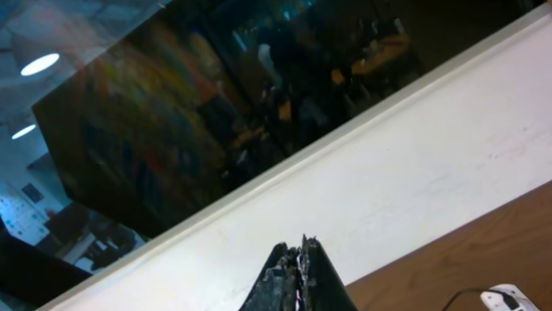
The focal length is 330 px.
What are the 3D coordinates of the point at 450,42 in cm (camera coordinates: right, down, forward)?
(40.9, -26.3, 73.7)

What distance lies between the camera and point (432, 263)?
765 mm

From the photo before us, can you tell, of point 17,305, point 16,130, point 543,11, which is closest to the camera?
point 543,11

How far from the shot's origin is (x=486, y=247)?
715mm

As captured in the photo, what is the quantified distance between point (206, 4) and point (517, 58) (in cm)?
70.0

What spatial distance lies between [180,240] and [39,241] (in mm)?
436

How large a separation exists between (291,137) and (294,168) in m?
0.14

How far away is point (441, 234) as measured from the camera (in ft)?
2.67

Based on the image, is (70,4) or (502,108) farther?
(70,4)

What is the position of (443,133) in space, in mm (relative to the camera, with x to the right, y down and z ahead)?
(380, -50, 718)

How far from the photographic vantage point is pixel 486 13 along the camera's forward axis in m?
0.70

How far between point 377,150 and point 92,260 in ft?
2.78

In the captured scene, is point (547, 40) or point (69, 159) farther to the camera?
point (69, 159)

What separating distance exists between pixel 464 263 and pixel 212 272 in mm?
614

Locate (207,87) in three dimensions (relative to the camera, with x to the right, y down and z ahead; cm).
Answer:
(-17.4, -17.5, 84.0)

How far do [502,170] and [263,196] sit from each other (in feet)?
1.87

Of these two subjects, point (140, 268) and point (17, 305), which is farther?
point (17, 305)

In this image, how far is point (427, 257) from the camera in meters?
0.79

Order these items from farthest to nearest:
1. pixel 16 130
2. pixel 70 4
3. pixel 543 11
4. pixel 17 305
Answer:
pixel 17 305
pixel 16 130
pixel 70 4
pixel 543 11

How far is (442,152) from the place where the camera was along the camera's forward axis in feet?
2.41

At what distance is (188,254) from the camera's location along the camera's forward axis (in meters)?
0.85

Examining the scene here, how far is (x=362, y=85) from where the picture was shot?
0.81 m

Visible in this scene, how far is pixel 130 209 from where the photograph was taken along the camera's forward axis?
3.012 feet
